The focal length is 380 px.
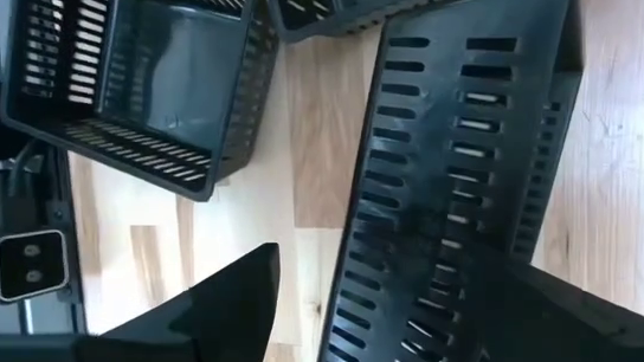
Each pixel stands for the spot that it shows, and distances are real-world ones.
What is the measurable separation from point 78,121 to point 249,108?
0.123 meters

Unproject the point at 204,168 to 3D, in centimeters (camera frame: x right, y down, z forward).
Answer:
(-6.2, -0.6, 20.6)

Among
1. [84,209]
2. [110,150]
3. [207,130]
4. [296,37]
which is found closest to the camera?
[296,37]

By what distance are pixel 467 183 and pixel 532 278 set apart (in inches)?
1.18

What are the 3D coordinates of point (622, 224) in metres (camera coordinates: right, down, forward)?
(0.134, 0.019, 0.164)

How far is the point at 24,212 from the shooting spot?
10.86 inches

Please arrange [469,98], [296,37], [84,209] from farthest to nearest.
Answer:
[84,209], [296,37], [469,98]

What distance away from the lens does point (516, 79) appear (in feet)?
0.301

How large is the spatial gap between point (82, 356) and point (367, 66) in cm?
18.7

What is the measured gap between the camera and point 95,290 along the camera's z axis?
28.1cm

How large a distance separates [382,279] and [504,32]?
0.244ft

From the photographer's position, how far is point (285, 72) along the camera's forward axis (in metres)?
0.217

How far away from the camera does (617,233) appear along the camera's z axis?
0.165 m

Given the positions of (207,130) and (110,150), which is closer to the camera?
(110,150)

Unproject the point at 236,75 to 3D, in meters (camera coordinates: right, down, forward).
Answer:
(-0.041, -0.051, 0.186)

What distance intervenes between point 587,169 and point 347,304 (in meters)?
0.129

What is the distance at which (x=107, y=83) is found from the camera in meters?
0.262

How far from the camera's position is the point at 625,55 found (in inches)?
6.33

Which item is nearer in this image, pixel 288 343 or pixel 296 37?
pixel 296 37

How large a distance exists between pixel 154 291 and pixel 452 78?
0.241 metres

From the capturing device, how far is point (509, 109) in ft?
0.305

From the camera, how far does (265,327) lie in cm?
9.0
